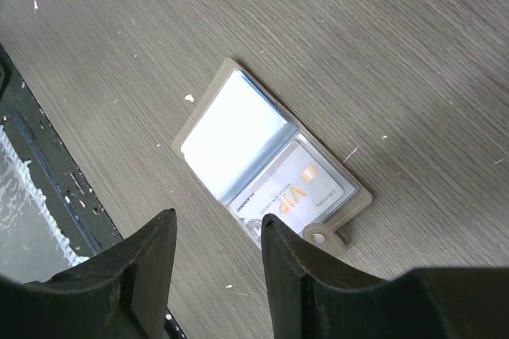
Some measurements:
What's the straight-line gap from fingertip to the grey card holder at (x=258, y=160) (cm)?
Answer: Measured from the fingertips, the grey card holder at (x=258, y=160) is 11.9 cm away.
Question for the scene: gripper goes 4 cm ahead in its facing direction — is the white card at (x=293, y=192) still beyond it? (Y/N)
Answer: Y
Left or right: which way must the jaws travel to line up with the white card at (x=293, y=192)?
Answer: To grasp the white card at (x=293, y=192), the jaws have to slide right.
